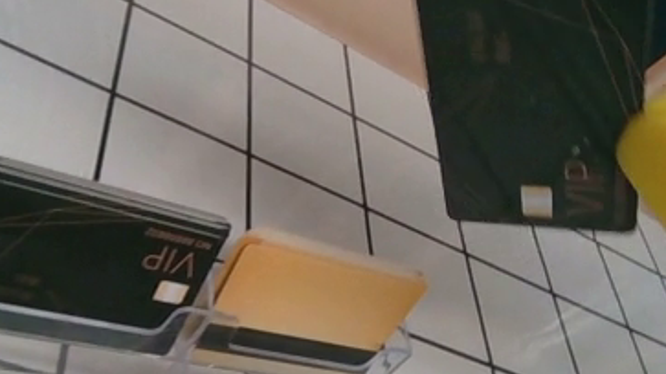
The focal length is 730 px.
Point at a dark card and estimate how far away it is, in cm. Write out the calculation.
Location: (532, 39)
Edges: (430, 88), (643, 88)
Size in pixels = 643 - 430 = 213 px
True size ≈ 5.2 cm
Depth = focal length × true size / size in pixels = 730 × 5.2 / 213 = 17.8 cm
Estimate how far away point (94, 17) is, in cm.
48.0
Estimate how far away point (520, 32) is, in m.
0.179
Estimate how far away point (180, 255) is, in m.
0.254
